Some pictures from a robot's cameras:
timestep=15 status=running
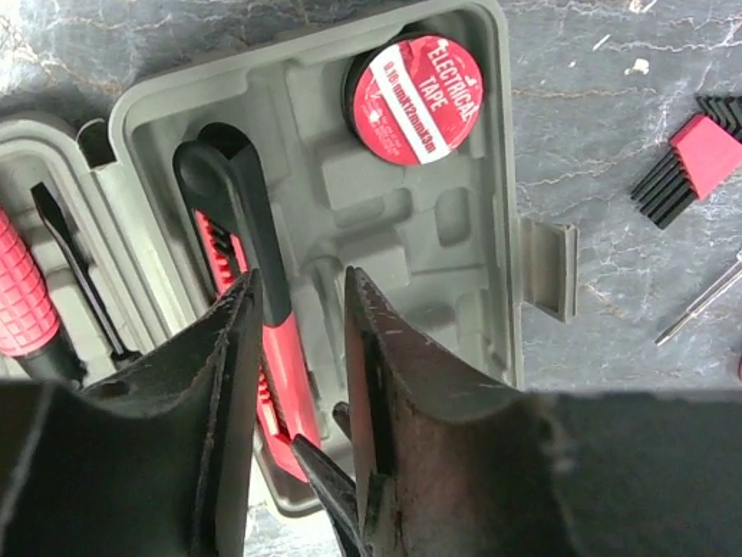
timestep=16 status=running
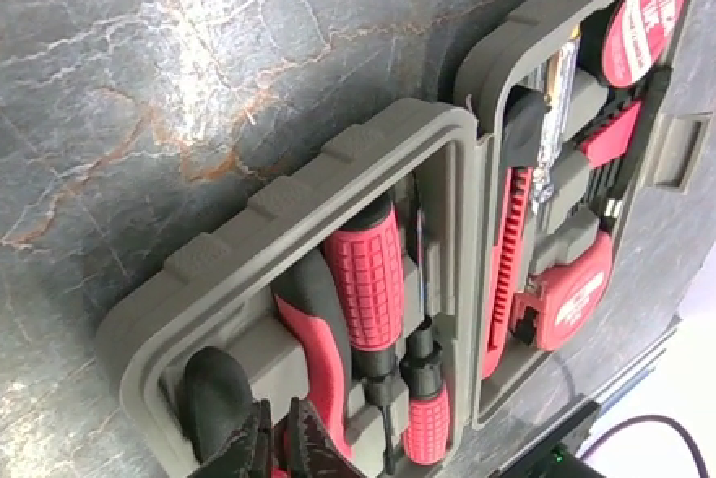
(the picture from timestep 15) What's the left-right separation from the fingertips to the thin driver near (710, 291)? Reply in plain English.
Roughly 21.0 cm to the right.
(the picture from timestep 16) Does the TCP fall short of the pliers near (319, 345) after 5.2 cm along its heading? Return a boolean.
False
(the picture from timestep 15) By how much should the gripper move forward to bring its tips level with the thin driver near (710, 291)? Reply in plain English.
Something like 7.4 cm.
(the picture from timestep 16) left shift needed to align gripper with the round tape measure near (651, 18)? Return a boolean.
False
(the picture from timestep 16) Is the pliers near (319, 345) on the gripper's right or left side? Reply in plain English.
Right, that's it.
